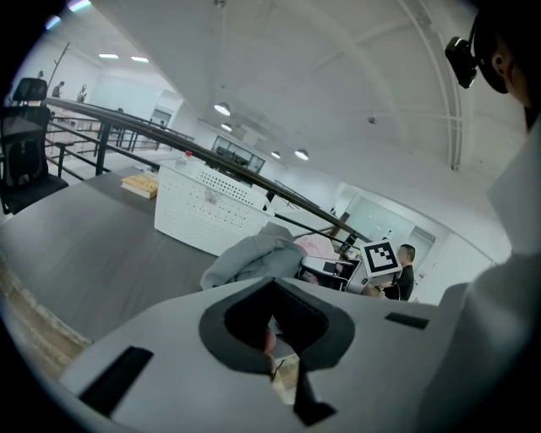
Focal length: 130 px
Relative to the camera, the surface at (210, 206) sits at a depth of 322 millimeters.
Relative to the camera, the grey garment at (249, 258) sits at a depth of 277 millimeters.
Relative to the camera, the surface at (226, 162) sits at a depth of 800 millimeters.
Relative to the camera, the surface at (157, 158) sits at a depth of 3216 millimeters.
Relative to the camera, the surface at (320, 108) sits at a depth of 2846 millimeters.
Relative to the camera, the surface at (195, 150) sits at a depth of 697 millimeters.
